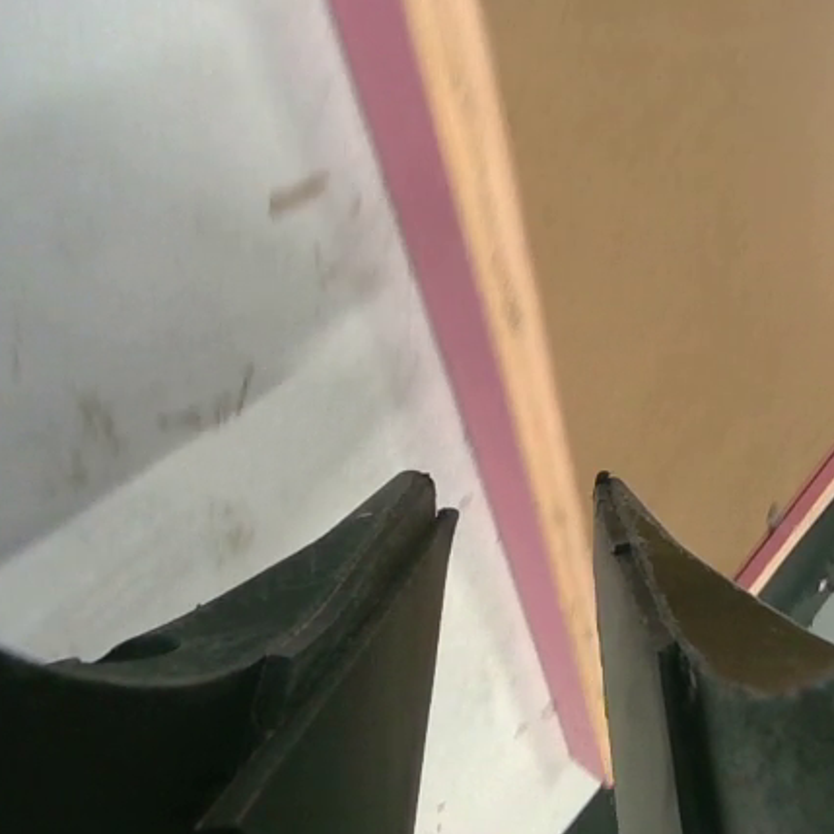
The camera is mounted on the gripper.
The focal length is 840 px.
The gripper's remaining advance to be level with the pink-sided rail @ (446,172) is 46 millimetres.
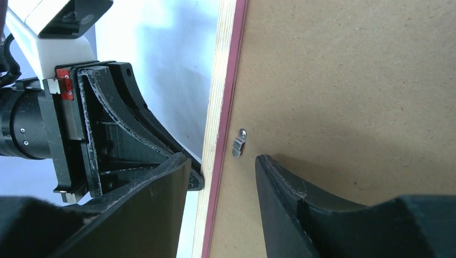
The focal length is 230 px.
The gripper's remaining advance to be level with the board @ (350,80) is 7 millimetres.
